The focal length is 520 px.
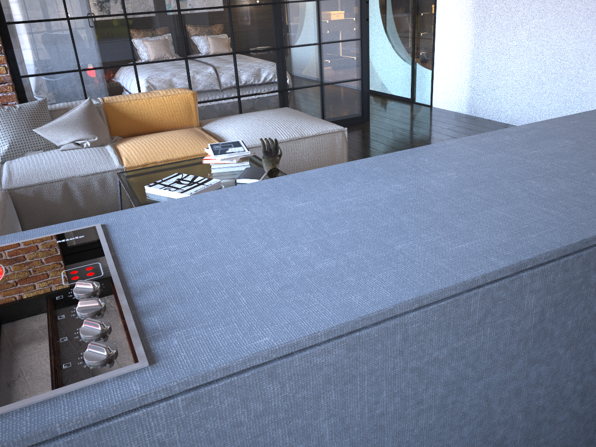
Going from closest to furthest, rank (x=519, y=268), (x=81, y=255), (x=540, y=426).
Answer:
(x=519, y=268)
(x=81, y=255)
(x=540, y=426)

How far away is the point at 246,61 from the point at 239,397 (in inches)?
169

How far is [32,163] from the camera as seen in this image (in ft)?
10.3

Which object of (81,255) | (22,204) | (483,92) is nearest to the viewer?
(81,255)

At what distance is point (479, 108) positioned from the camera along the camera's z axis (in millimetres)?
5185

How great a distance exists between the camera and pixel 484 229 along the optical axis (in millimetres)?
904

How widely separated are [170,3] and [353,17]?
5.64 ft

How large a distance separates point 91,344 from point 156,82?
4.02m

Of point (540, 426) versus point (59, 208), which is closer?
point (540, 426)

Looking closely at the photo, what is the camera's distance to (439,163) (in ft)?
4.13

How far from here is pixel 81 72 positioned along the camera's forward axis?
13.2ft

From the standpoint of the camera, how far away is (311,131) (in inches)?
144

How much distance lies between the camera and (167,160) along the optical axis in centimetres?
322

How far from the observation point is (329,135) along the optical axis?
12.1ft

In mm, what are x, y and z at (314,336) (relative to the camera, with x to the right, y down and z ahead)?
(21, 140, 659)

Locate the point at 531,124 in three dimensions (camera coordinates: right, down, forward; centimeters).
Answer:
(70, -31, 154)

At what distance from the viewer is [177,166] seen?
290 cm

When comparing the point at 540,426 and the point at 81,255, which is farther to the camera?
the point at 540,426

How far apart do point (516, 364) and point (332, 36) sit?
14.6ft

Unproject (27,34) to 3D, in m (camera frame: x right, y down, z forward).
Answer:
(-1.99, -1.42, 3.79)

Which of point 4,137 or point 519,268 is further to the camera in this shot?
point 4,137

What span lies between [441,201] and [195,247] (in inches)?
19.4

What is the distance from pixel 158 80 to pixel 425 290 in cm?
403
